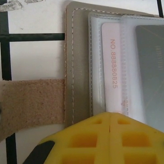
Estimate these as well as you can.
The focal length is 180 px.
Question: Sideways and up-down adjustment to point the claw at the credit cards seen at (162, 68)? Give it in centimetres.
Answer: Right by 3.2 centimetres, up by 1.7 centimetres

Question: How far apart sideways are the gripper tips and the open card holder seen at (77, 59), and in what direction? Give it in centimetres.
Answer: Left by 1.7 centimetres

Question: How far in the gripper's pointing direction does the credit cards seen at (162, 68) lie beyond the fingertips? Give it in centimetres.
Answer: 2.6 centimetres

